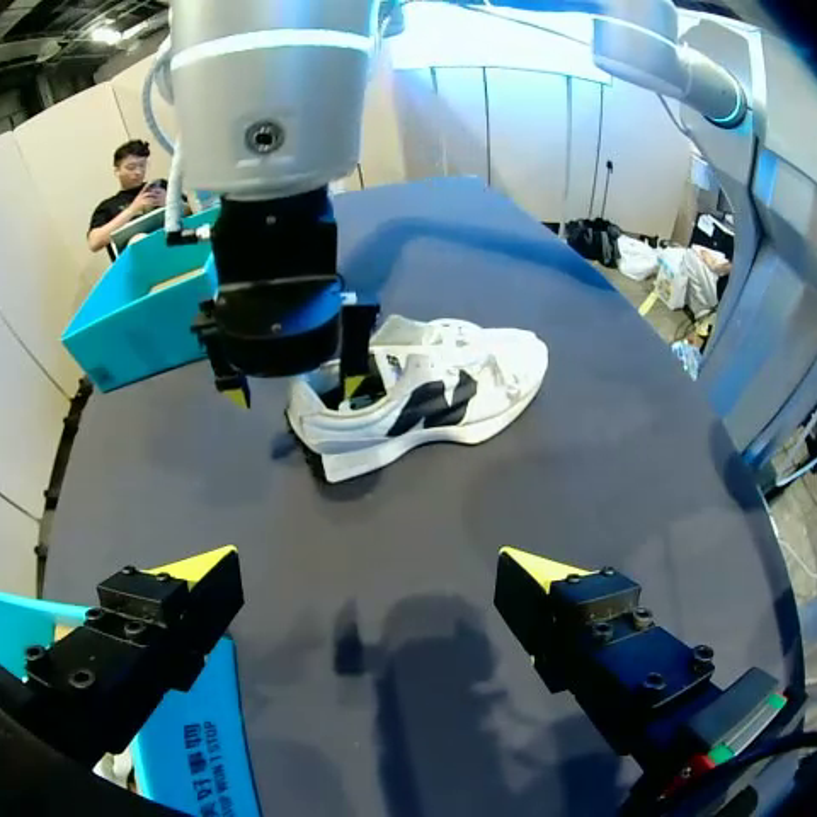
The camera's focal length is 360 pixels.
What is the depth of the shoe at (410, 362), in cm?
34.9
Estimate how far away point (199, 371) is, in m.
0.507
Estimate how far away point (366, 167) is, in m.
1.865
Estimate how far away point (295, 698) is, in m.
0.236
